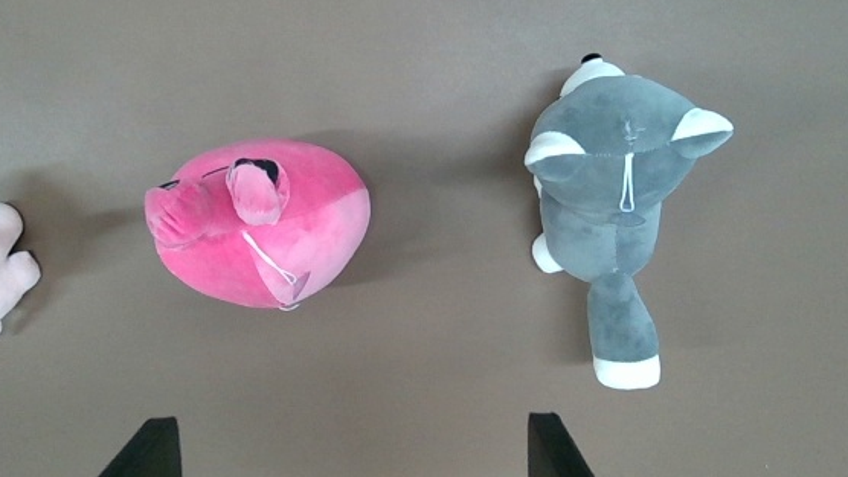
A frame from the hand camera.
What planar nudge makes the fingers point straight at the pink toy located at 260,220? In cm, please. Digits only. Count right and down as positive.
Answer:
(-8.4, -2.2)
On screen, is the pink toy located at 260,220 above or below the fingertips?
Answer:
above
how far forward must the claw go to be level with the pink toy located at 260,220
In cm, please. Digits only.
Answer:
27.0
